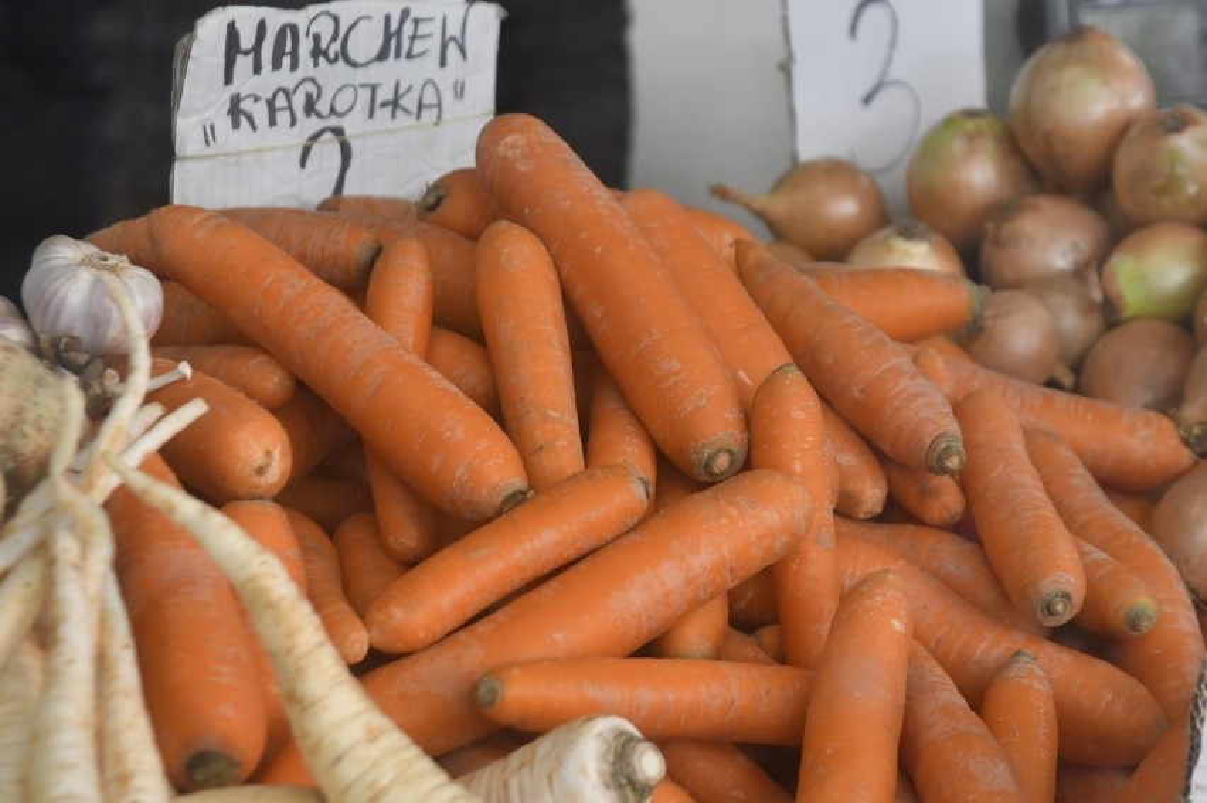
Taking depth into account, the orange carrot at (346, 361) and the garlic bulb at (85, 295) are 93 mm apart.
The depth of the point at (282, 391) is 640 mm.
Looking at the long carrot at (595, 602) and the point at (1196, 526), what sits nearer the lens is the long carrot at (595, 602).
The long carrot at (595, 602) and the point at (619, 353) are 112 mm apart.
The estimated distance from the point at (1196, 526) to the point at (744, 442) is 198 mm.
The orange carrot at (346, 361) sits 623 mm from the camera.
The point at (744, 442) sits 628 mm from the camera.
